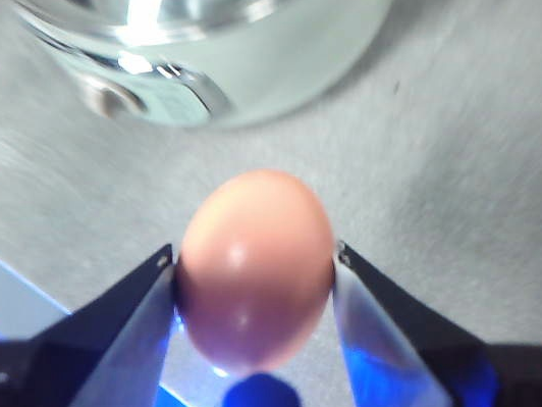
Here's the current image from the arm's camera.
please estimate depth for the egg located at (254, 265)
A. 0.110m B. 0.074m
A
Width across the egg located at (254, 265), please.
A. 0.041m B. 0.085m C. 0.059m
A
